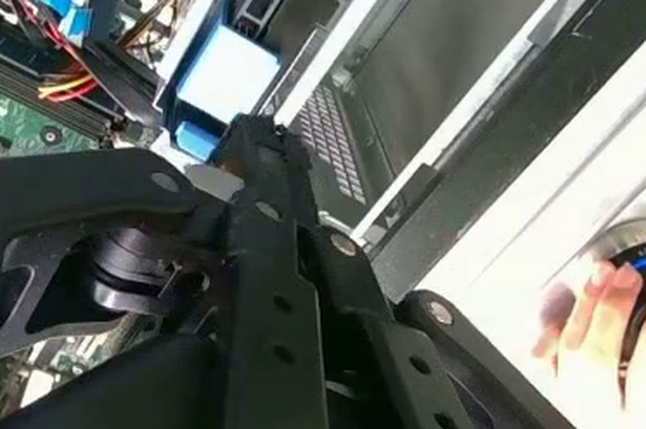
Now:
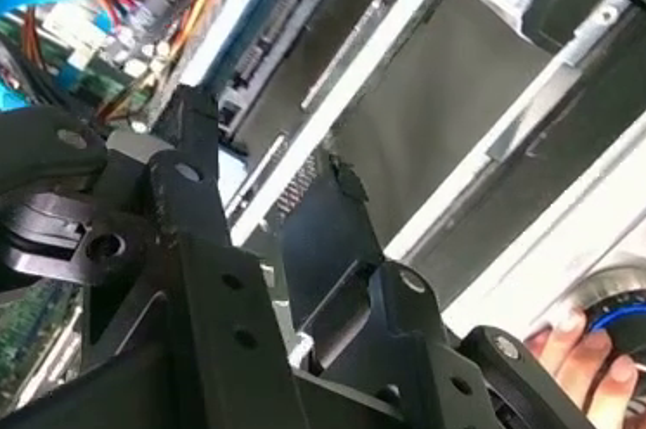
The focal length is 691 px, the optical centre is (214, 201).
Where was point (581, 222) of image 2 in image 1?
[601, 171]
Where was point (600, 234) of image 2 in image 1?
[621, 184]
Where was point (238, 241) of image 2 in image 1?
hidden
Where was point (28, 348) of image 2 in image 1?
hidden
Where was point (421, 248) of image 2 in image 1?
[459, 144]
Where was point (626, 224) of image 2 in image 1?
out of view
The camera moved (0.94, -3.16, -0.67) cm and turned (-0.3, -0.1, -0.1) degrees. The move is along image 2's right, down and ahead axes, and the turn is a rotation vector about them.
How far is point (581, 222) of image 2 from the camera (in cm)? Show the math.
In image 1: (601, 171)
Lens distortion: small
Corrected for the turn = (601, 171) rotated by (0.3, 0.1, 0.1) degrees = (603, 168)
Parallax in y = 168 - 222 = -54 px
Pixels from centre = 168 - 201 = -33 px
Depth = (focal length · move down - pixels from centre · move ahead) / parallax = (691 · (-3.16) - (-33) · (-0.67)) / (-54) = (-2183.56 - 22.11) / (-54) = -2205.67 / (-54) = 40.8 cm
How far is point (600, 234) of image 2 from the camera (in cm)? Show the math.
In image 1: (621, 184)
Lens distortion: small
Corrected for the turn = (621, 184) rotated by (0.3, 0.1, 0.1) degrees = (623, 181)
Parallax in y = 181 - 234 = -53 px
Pixels from centre = 181 - 201 = -20 px
Depth = (focal length · move down - pixels from centre · move ahead) / parallax = (691 · (-3.16) - (-20) · (-0.67)) / (-53) = (-2183.56 - 13.4) / (-53) = -2196.96 / (-53) = 41.5 cm
